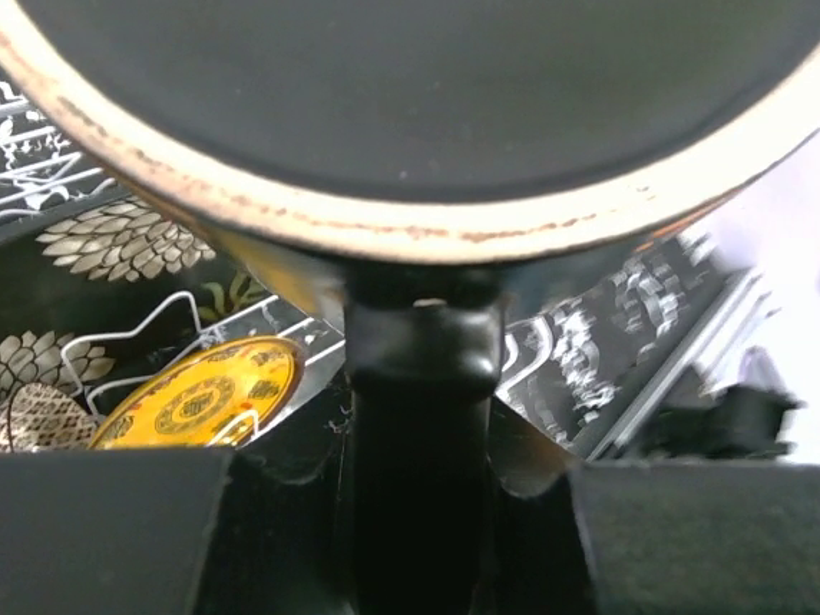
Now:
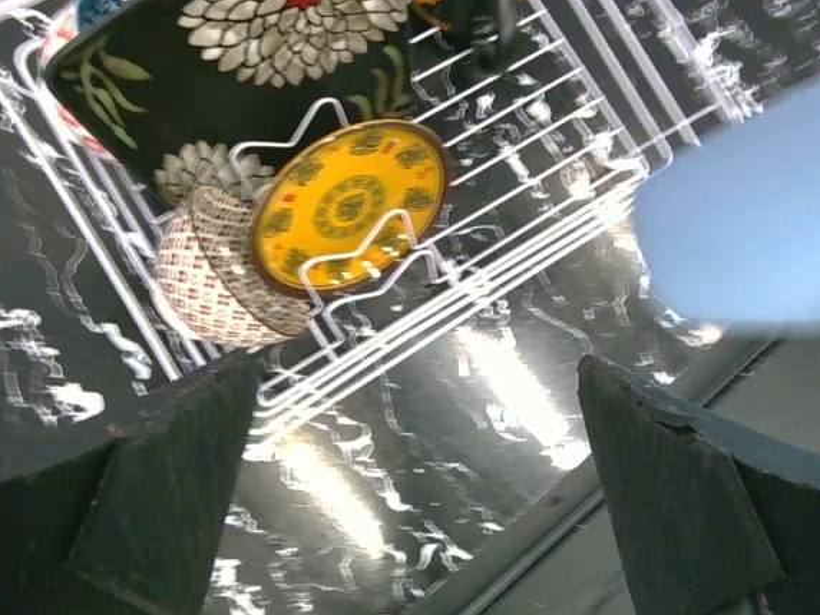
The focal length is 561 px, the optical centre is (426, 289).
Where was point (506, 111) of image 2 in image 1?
hidden
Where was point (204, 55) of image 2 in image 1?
[57, 262]
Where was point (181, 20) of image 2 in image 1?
[40, 237]
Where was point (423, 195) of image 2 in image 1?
[270, 386]
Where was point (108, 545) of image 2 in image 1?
on the gripper
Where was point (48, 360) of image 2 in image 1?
out of view
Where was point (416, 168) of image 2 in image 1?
[268, 365]
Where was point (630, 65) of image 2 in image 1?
hidden
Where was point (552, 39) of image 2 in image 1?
hidden
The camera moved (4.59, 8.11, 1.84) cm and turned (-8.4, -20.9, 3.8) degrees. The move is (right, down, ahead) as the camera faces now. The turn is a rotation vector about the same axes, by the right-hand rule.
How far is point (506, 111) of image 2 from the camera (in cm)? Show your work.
Match in image 1: hidden, so can't triangulate
Depth by eye ~ 48.1 cm
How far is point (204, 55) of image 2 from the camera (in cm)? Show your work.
Match in image 1: (57, 262)
Lens distortion: small
Without the rotation = (57, 262) rotated by (8.4, 20.9, -3.8) degrees = (296, 203)
Parallax in y = 203 - 55 = 148 px
Pixels from centre = 203 - 289 = -86 px
Depth = (focal length * move down - pixels from centre * move ahead) / parallax = (561 * 8.11 - (-86) * 1.84) / 148 = (4549.71 - (-158.24)) / 148 = 4707.95 / 148 = 31.8 cm
